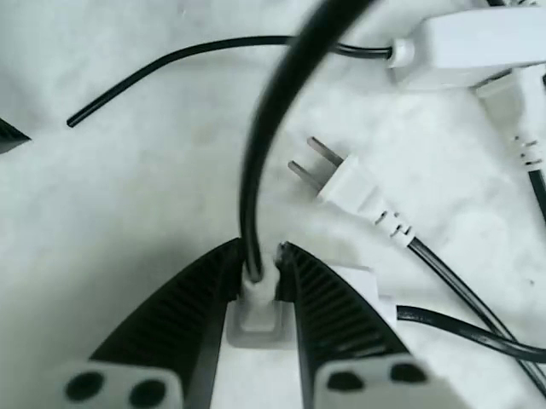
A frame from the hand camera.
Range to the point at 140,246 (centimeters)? 14.2 cm.
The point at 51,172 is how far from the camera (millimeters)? 145 mm.
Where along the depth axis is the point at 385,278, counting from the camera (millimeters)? 144 mm.
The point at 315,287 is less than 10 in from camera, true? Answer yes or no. Yes.
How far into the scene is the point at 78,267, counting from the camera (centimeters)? 13.9 cm.
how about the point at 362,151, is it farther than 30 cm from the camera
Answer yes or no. No.
